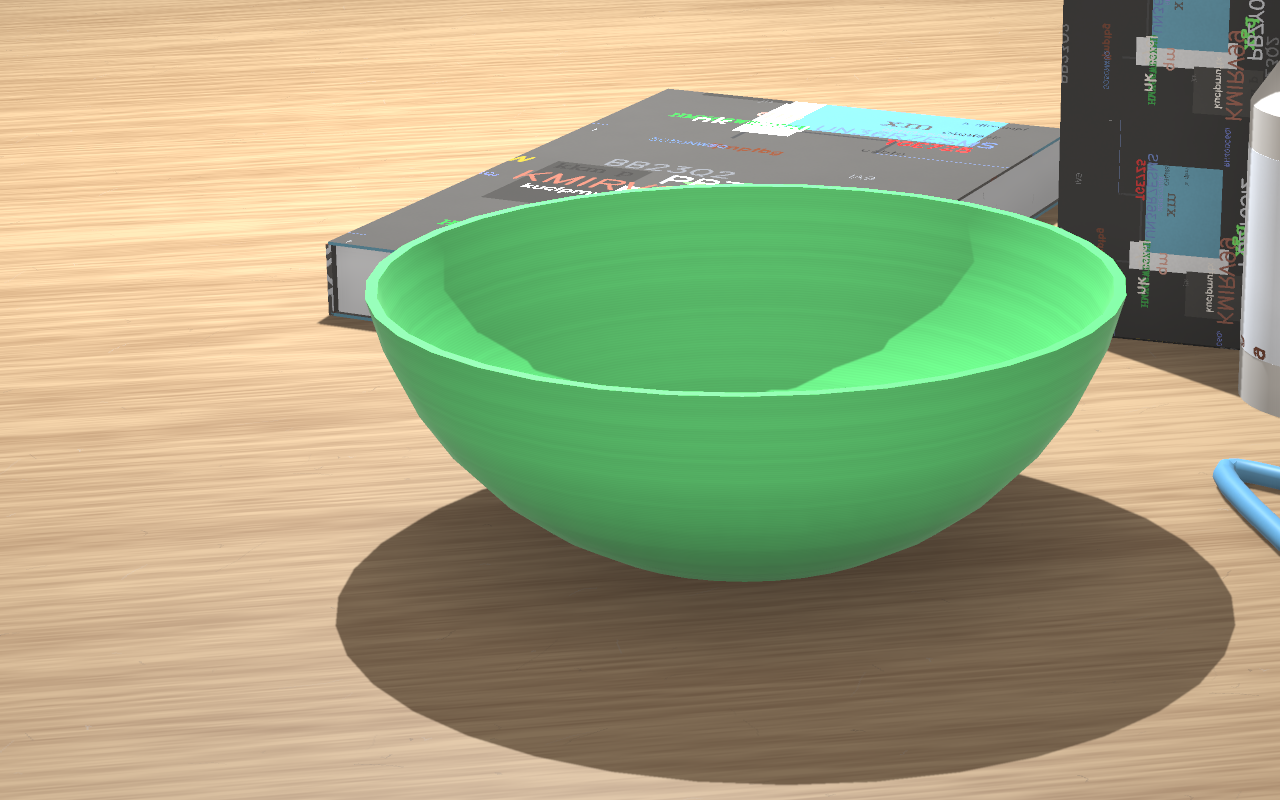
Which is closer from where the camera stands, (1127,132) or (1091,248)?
(1091,248)

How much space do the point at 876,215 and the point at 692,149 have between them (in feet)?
0.760

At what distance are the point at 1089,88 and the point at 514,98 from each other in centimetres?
39.0

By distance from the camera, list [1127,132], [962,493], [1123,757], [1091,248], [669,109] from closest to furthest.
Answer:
1. [1123,757]
2. [962,493]
3. [1091,248]
4. [1127,132]
5. [669,109]

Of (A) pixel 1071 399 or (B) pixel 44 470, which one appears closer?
(A) pixel 1071 399

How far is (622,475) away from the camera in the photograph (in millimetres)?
771

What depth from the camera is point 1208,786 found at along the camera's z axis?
70.4 cm

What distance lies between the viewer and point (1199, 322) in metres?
0.998

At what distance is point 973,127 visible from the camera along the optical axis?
1170 mm

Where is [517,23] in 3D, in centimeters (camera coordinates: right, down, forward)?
(-5.5, -16.8, 147.2)

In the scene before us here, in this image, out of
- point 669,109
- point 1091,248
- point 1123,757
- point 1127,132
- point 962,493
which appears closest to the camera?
point 1123,757

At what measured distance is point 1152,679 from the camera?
0.760m

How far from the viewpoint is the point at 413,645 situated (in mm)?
786

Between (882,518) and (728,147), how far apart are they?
380mm

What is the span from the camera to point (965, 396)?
0.766 meters

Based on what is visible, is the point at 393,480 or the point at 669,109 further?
the point at 669,109

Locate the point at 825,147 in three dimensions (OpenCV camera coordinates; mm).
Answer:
(64, -87, 1145)

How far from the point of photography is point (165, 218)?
3.812 ft

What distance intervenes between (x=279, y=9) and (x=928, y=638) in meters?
0.797

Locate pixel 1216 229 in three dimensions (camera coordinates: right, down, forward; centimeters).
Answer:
(17.2, -5.1, 98.8)

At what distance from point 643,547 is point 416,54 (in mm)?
651

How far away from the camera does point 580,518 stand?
2.605ft

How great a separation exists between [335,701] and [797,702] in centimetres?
10.5
